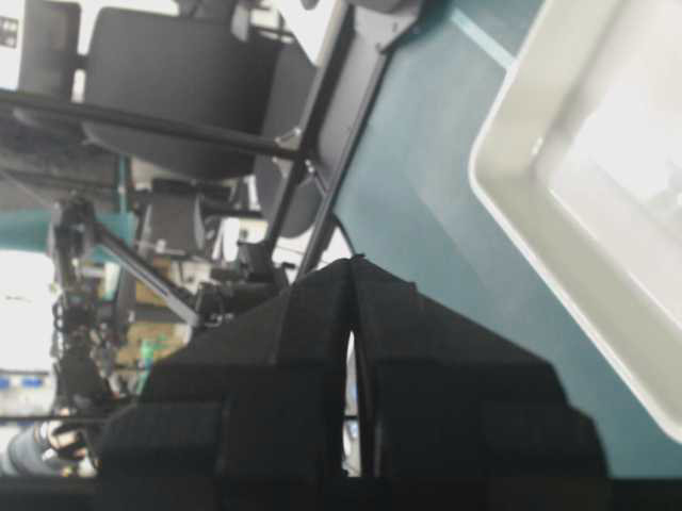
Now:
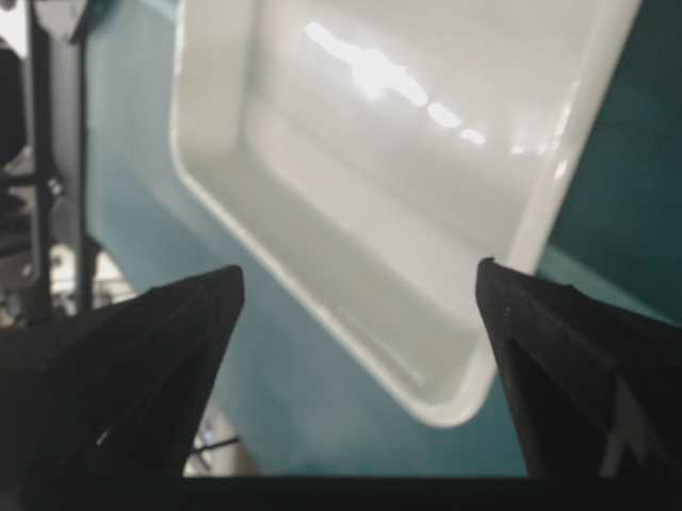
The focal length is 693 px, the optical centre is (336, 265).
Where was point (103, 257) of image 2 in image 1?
[338, 236]
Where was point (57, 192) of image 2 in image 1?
[310, 171]
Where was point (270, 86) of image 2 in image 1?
[577, 132]
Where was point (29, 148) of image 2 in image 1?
[299, 129]
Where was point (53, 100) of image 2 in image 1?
[337, 95]
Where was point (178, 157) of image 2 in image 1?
[473, 169]
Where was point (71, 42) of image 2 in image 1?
[382, 51]
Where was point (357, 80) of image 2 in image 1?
[673, 146]
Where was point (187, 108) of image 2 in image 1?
[496, 131]
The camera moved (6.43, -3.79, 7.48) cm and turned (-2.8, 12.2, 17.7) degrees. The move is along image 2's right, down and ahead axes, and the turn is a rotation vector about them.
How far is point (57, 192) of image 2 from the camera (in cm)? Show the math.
In image 1: (310, 171)
Lens distortion: small
With the camera's turn undone = (310, 171) rotated by (2.8, -12.2, -17.7) degrees = (126, 169)
Parallax in x = 126 − 57 = 69 px
Pixels from centre = 126 − 336 = -210 px
Depth = (focal length × move right − pixels from centre × move ahead) / parallax = (693 × 6.43 − (-210) × 7.48) / 69 = (4455.99 − (-1570.8)) / 69 = 6026.79 / 69 = 87.3 cm
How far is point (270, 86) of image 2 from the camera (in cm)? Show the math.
In image 1: (577, 132)
Lens distortion: small
With the camera's turn undone = (577, 132) rotated by (2.8, -12.2, -17.7) degrees = (371, 60)
Parallax in x = 371 − 270 = 101 px
Pixels from centre = 371 − 336 = 35 px
Depth = (focal length × move right − pixels from centre × move ahead) / parallax = (693 × 6.43 − 35 × 7.48) / 101 = (4455.99 − 261.8) / 101 = 4194.19 / 101 = 41.5 cm
